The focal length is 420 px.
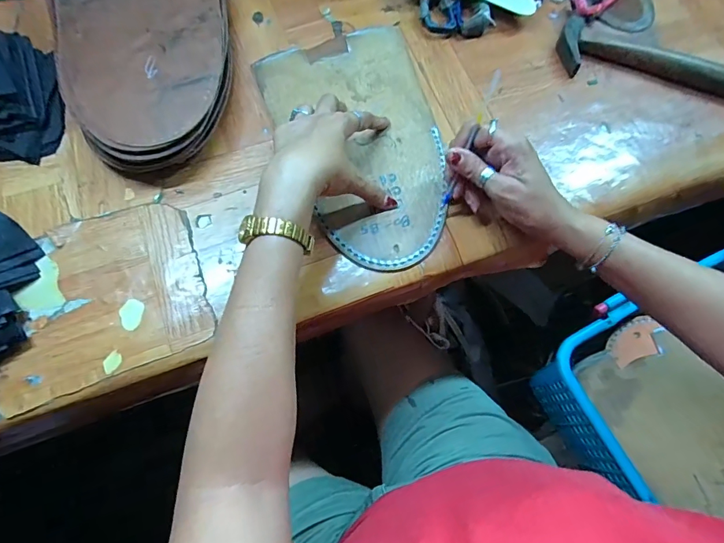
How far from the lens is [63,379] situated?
0.357 meters

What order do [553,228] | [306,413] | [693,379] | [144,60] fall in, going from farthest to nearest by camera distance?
[306,413]
[693,379]
[144,60]
[553,228]

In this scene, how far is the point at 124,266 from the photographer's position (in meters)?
0.391

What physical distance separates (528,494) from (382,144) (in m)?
0.339

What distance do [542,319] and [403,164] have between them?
1.766 ft

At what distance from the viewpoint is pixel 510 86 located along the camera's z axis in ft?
1.585

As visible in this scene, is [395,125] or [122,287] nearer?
[122,287]

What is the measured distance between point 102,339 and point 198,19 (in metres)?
0.346

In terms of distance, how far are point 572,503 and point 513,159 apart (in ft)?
0.837

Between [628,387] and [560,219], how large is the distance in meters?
0.284

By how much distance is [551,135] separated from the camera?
45.0 cm

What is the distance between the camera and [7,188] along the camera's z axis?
16.46 inches

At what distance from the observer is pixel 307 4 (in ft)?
1.719

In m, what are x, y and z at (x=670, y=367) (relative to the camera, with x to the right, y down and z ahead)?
(0.365, 0.113, 0.493)

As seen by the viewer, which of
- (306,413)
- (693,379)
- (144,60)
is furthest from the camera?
(306,413)

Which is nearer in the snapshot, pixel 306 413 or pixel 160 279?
pixel 160 279

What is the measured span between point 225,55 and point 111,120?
0.445 ft

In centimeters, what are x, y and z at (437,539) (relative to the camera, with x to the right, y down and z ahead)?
(4.6, 16.3, 25.4)

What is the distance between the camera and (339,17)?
520mm

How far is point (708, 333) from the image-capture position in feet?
1.116

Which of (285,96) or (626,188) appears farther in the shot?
(285,96)

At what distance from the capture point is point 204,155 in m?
0.440

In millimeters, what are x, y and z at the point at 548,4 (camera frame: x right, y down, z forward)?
(235, -338, 527)
